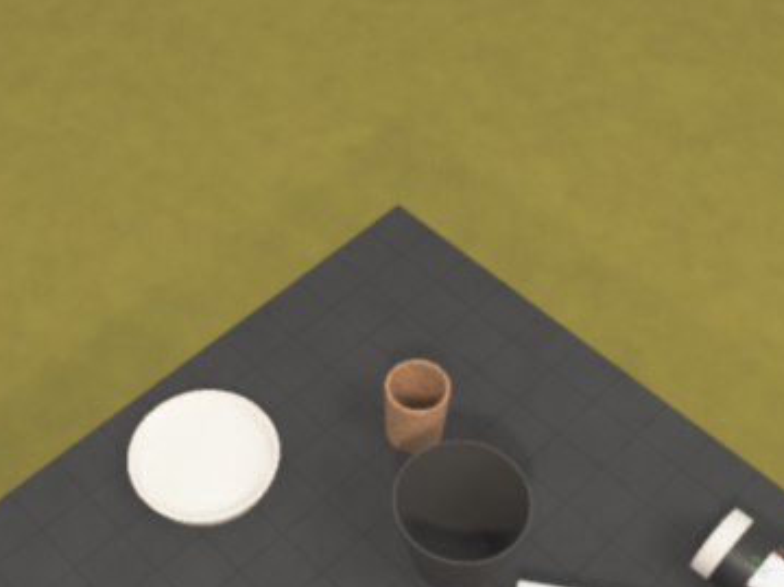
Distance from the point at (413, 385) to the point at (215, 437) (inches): 7 inches
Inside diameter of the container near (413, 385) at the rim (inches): 2 inches
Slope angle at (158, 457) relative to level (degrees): 0°
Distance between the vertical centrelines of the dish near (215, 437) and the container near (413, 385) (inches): 7 inches
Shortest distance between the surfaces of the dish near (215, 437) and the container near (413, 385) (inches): 4 inches
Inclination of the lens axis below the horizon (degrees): 52°
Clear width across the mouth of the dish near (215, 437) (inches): 5 inches
